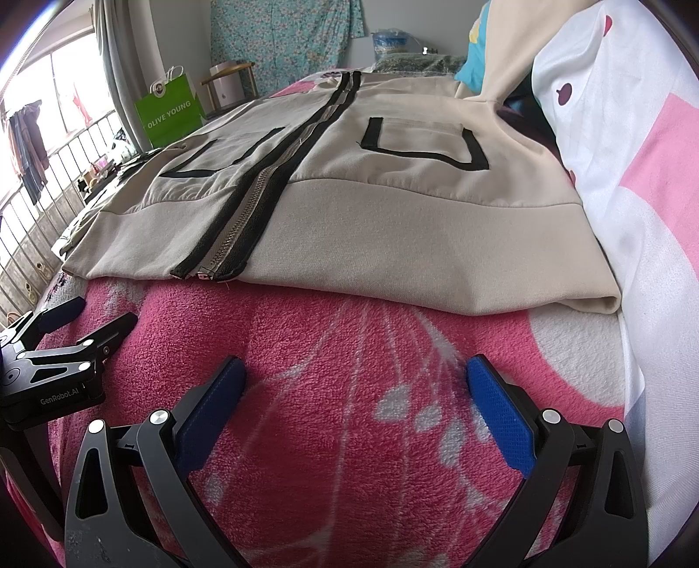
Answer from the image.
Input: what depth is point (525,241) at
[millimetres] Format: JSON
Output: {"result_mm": 134}
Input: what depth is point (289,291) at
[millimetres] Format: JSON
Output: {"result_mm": 130}
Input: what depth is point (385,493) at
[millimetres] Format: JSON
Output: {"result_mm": 74}
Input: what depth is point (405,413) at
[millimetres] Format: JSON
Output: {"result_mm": 93}
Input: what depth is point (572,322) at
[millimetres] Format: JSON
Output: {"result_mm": 107}
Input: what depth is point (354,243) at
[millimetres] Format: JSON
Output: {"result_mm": 134}
